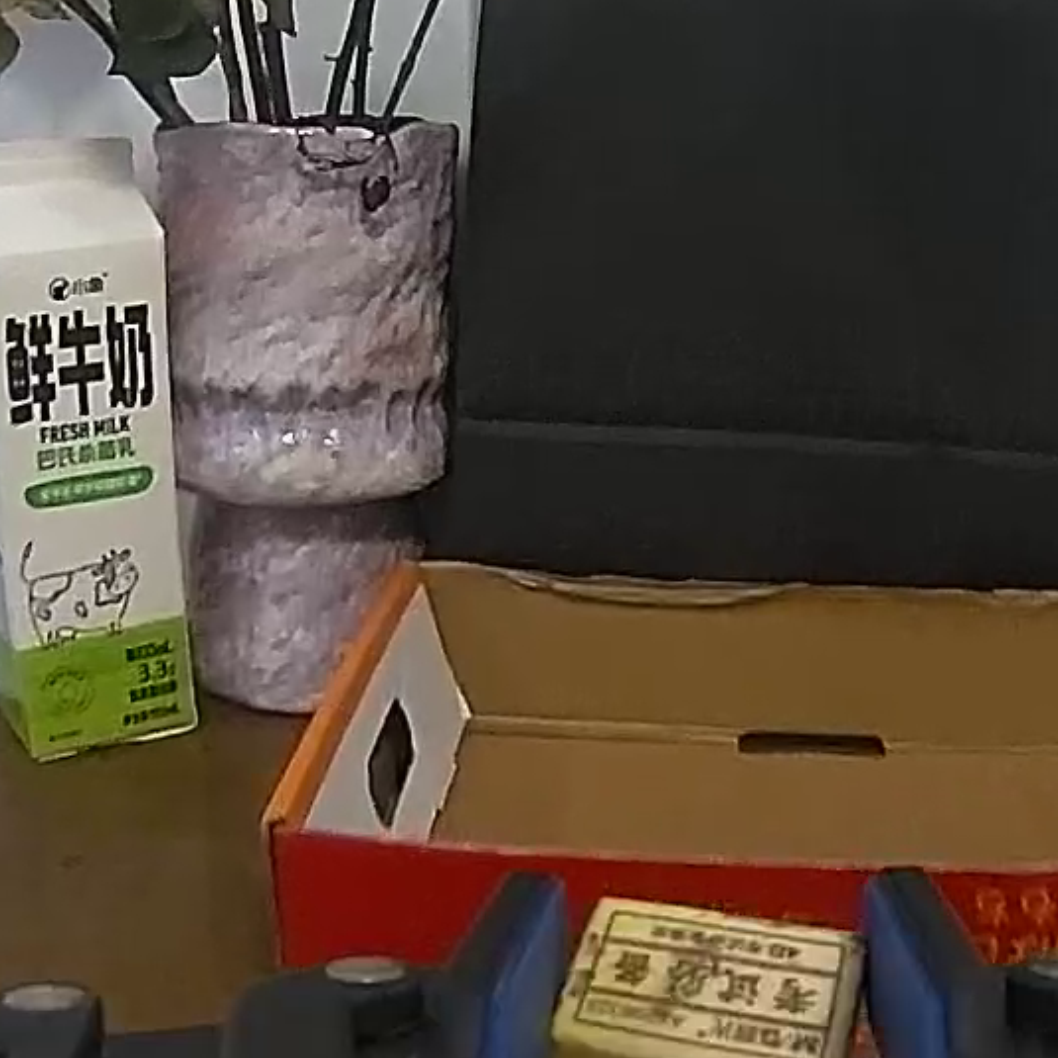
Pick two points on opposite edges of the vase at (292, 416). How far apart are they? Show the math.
Physical size ≈ 10.8 cm
Edge pixels: (175, 418), (446, 415)
Size in pixels = sqrt((446 - 175)^2 + (418 - 415)^2) = 271 px
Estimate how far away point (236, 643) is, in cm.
58.8
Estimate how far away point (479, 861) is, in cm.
35.6
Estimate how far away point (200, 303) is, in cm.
53.6
